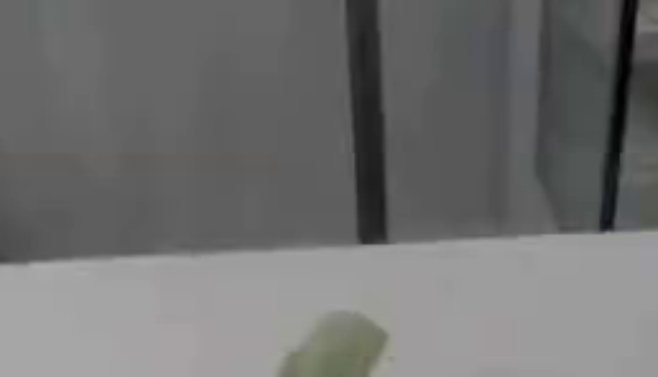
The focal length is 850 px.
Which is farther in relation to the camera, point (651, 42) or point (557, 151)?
point (557, 151)

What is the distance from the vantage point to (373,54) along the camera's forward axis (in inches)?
66.97

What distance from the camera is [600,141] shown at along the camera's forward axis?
40.22 inches

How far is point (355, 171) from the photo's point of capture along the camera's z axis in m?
1.795

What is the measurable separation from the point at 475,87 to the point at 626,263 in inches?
51.14

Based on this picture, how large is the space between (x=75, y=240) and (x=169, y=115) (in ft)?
1.242

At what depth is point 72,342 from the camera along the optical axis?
0.415 metres

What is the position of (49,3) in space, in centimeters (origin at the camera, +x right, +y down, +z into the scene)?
(-55.5, -36.4, 168.3)

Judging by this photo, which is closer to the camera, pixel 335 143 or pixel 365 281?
pixel 365 281

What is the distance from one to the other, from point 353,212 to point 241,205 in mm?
244

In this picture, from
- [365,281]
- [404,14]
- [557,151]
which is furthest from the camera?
[404,14]

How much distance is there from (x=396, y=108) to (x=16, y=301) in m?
1.343

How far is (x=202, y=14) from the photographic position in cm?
168.2

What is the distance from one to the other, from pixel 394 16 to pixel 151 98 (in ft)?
1.693

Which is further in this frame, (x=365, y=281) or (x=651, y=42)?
(x=651, y=42)

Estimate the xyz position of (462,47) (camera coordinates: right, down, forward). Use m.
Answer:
(0.257, -0.271, 1.691)

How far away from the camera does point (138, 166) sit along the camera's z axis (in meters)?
1.810

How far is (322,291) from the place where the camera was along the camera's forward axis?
0.443 m

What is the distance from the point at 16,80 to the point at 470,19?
924mm

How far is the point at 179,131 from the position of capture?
5.827 feet

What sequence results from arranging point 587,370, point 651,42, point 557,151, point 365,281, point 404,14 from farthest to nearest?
point 404,14 → point 557,151 → point 651,42 → point 365,281 → point 587,370

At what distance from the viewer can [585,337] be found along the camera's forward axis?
39.4cm

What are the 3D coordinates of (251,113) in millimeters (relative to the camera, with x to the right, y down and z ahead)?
(-163, -152, 1757)
